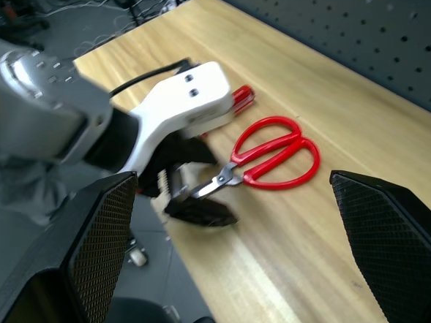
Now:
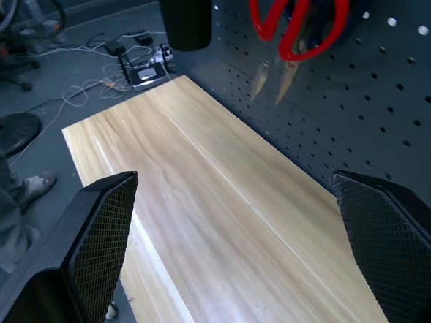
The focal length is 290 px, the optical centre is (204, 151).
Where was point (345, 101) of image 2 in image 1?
out of view
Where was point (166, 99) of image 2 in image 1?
[186, 18]
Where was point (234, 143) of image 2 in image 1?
[272, 54]
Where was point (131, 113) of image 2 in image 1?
[148, 37]
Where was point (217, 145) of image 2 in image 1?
[252, 57]
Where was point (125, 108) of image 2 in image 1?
[141, 32]
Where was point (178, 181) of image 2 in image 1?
hidden
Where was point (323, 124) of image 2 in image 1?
out of view
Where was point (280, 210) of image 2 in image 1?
[337, 119]
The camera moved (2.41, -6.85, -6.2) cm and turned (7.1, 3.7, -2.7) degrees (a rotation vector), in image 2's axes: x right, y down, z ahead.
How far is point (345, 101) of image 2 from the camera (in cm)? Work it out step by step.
In image 1: out of view, so can't triangulate
Depth ≈ 30.9 cm
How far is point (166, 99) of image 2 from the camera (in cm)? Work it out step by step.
In image 1: (186, 18)
Lens distortion: small
With the camera's turn undone = (186, 18) rotated by (-7.1, -3.7, 2.7) degrees = (174, 58)
Shift in y = 58 - 99 = -41 px
Pixels from centre = 58 - 151 = -93 px
Depth = (focal length × move down - pixels from centre × move ahead) / shift = (290 × (-6.85) - (-93) × (-6.2)) / (-41) = (-1986.5 - 576.6) / (-41) = -2563.1 / (-41) = 62.5 cm
